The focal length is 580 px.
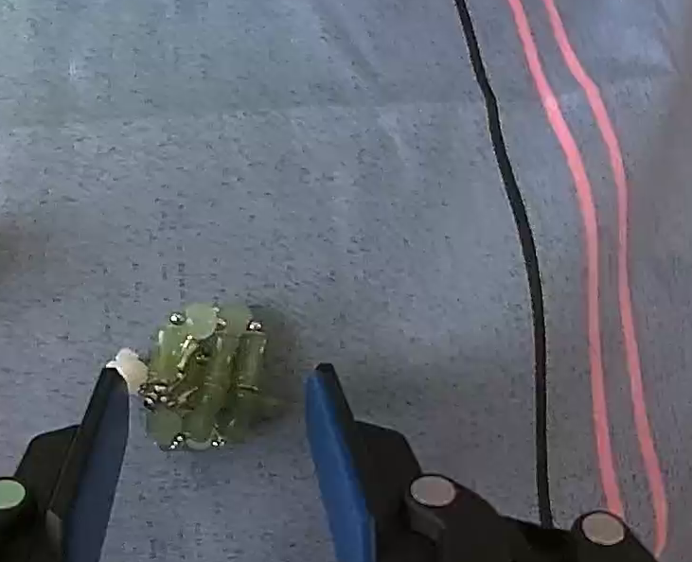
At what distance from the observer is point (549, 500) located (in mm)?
144

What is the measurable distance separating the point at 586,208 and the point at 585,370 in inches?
1.81

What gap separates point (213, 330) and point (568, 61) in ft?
0.459

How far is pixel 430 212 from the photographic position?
0.153 meters

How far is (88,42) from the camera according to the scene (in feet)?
0.479

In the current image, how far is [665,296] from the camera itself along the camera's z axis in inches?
6.38

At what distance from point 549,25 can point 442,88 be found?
0.052 m

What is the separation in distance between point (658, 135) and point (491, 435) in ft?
0.369

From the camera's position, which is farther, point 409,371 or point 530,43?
point 530,43

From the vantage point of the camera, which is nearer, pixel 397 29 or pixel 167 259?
pixel 167 259

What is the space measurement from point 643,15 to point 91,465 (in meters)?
0.221

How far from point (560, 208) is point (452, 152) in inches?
1.42

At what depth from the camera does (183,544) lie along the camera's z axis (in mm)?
126

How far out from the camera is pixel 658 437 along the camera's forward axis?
0.153m

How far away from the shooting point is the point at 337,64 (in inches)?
6.21

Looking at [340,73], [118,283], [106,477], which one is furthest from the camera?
[340,73]

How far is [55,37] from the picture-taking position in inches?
5.70

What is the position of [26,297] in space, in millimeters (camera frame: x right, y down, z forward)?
(-79, 5, 130)

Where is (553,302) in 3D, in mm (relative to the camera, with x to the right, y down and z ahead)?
(58, 6, 154)

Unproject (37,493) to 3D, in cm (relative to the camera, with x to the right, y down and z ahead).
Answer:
(-4.3, 3.2, 7.3)

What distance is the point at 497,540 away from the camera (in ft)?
0.241

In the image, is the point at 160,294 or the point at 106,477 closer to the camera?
the point at 106,477

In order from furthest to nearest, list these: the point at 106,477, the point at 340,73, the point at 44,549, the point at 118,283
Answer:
the point at 340,73 → the point at 118,283 → the point at 106,477 → the point at 44,549
